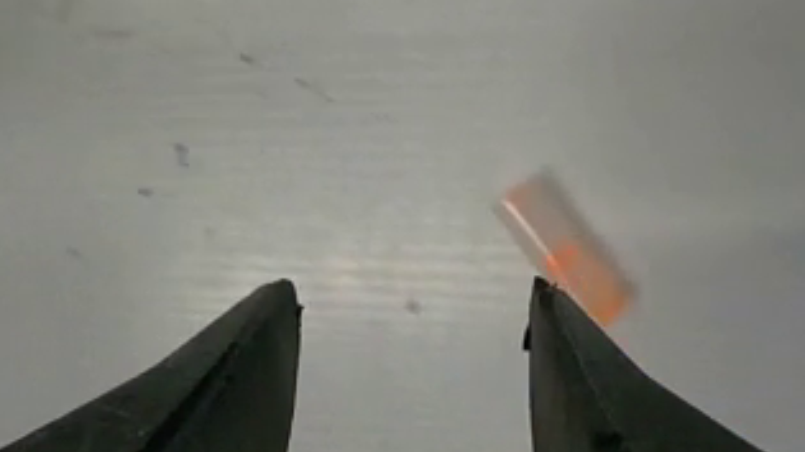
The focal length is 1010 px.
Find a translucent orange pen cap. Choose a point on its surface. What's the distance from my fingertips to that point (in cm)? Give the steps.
Where the fingertips would meet: pixel (408, 313), depth: about 14.9 cm
Translucent orange pen cap: pixel (540, 218), depth: about 25.1 cm
Forward = object depth - fingertip depth = 25.1 - 14.9 = 10.2 cm
Right of the fingertips: about 2.9 cm
Down from the fingertips: about -1.1 cm
Straight-line distance = sqrt(forward^2 + right^2 + down^2) = sqrt(10.2^2 + 2.9^2 + (-1.1)^2) = 10.7 cm
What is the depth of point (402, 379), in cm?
27.0
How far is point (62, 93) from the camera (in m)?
0.282
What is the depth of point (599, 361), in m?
0.112
